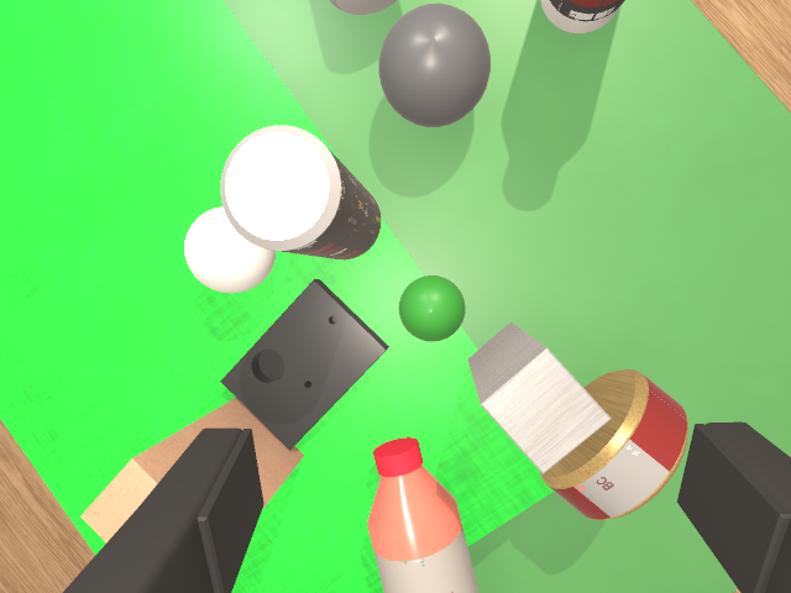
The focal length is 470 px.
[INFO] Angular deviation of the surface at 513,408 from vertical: 90°
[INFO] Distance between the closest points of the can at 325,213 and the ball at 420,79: 4.9 cm
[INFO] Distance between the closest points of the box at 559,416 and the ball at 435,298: 2.2 cm
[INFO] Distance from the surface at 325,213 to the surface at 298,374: 16.0 cm
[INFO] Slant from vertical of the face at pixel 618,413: 0°
